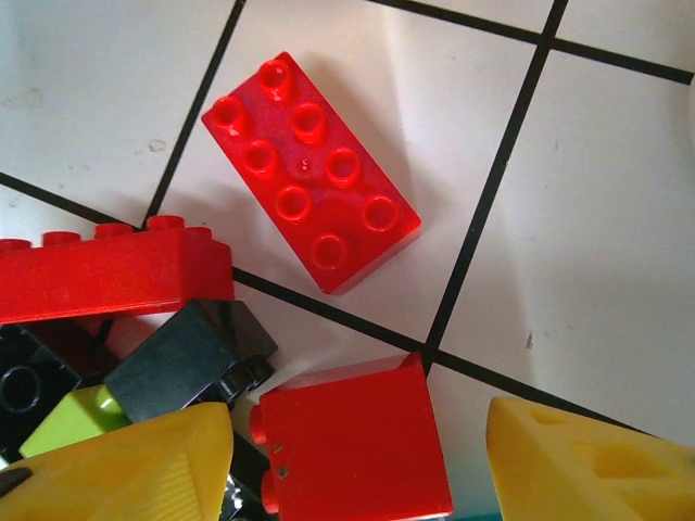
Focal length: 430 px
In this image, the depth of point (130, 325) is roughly 5.5 in.
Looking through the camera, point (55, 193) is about 5.8 in away.
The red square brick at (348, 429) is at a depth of 3.7 in.
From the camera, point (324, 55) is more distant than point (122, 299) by 1.3 in.
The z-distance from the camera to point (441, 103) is 5.2 in.
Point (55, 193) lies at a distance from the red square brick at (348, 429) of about 5.1 in.
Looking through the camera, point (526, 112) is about 5.0 in away.
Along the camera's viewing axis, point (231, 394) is 4.1 in out.
